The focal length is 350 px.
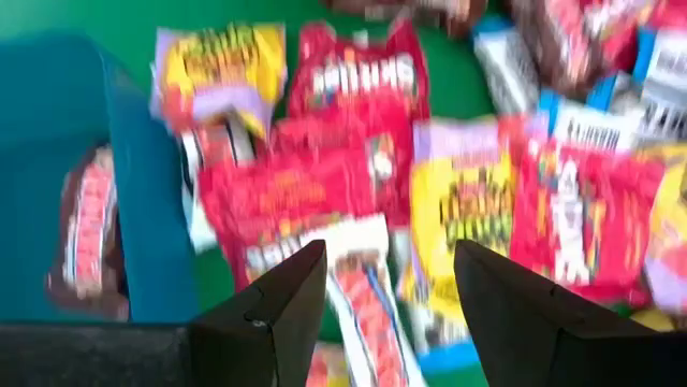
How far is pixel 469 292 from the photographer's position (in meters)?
0.092

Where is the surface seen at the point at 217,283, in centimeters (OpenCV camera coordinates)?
(-7.0, 4.7, 18.8)

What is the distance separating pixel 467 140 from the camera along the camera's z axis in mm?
163

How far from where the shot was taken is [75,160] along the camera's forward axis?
196 mm

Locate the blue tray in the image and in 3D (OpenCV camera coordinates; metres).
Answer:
(64,161), at (-0.160, -0.020, 0.196)

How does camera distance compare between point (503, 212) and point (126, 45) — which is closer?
point (503, 212)

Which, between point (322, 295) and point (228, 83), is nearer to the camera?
point (322, 295)

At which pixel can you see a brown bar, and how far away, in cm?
(86,231), 16.7 cm

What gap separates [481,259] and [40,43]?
0.618 feet

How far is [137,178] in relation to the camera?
14.6 cm

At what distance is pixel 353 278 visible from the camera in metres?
0.173

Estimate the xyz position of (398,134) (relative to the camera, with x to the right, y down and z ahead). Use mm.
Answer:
(27, -32, 179)

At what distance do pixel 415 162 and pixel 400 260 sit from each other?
2.02 inches

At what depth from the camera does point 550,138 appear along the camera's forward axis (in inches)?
6.71

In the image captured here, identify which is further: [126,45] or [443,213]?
[126,45]

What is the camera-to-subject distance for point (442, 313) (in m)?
0.173

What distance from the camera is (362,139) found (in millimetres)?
179

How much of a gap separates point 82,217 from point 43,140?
0.225 feet

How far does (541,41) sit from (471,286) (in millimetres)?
160
